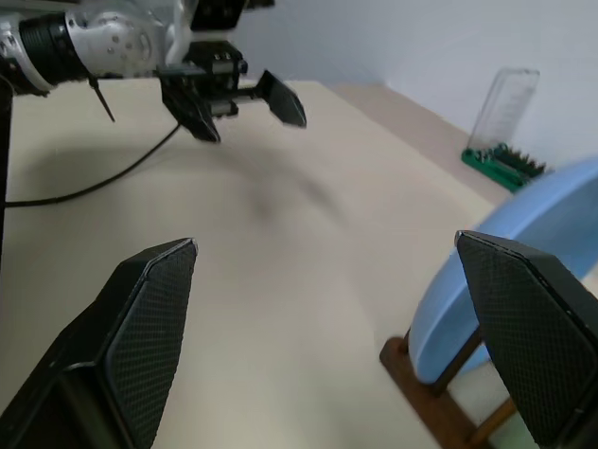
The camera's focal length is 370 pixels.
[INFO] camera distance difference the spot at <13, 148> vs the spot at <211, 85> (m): 0.11
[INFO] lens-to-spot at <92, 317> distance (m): 0.06
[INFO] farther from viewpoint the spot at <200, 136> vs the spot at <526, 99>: spot at <526, 99>
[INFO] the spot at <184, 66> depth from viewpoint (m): 0.30
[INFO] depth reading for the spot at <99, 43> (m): 0.32
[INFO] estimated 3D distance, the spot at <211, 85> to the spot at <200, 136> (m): 0.07
